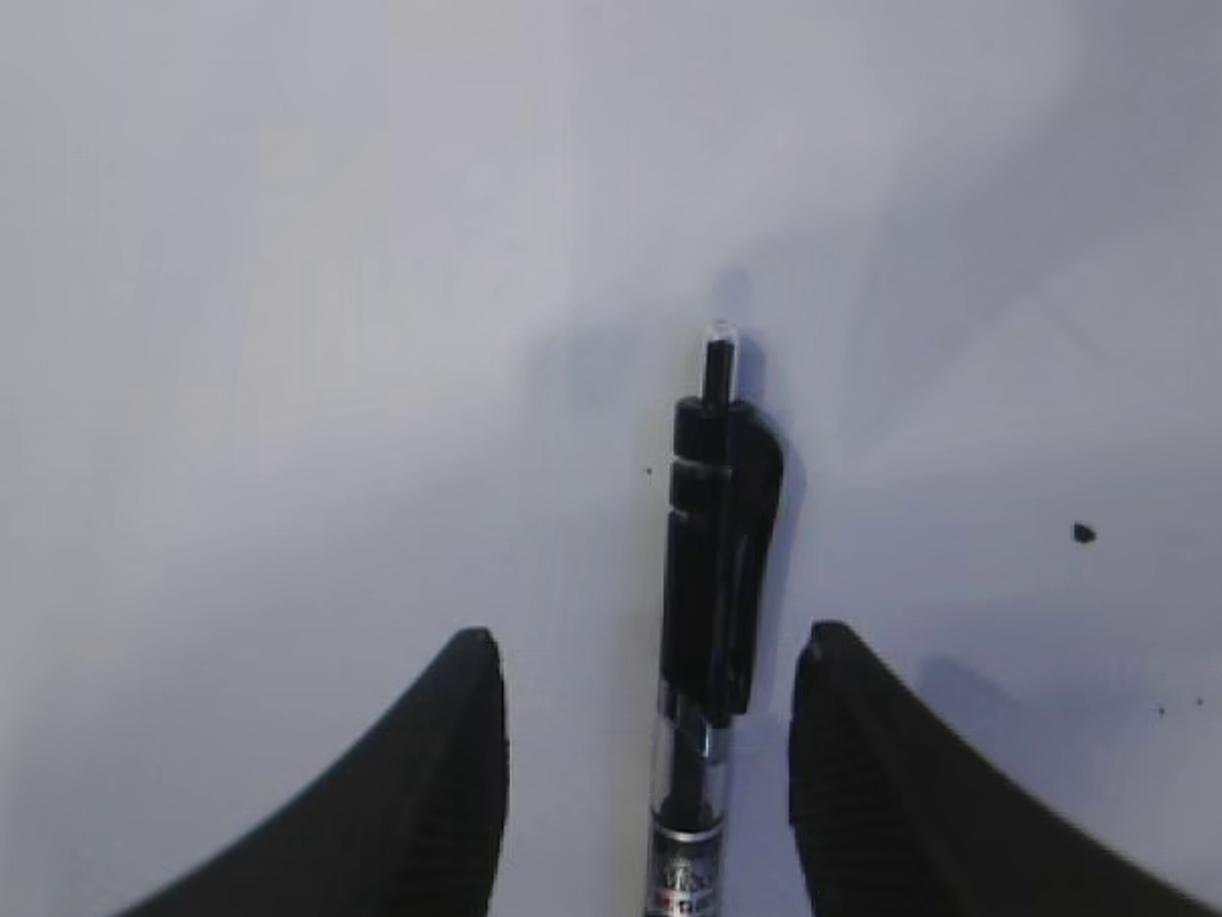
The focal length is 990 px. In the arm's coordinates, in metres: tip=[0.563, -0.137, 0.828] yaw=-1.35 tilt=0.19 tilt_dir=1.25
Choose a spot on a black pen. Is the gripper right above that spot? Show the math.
Black pen: at (711, 608)
Where the gripper would land: (665, 565)
Offset right in the picture ~ 0.007 m
Offset up in the picture ~ -0.006 m
Picture right, in the arm's axes = (cos(yaw), sin(yaw)) = (cos(-1.35), sin(-1.35)) = (0.219, -0.976)
Picture up, in the arm's axes = (-sin(yaw), cos(yaw)) = (0.976, 0.219)
Move = offset right * picture right + offset up * picture up = 0.007 * (0.219, -0.976) + (-0.006) * (0.976, 0.219) = (-0.004, -0.008) m
Goal = tip + move = (0.563, -0.137) + (-0.004, -0.008) = (0.559, -0.145) m
Length of the move = sqrt((-0.004)**2 + (-0.008)**2) = 0.009 m
Lined up (within 0.02 m)? 0.009 < 0.02, so yes
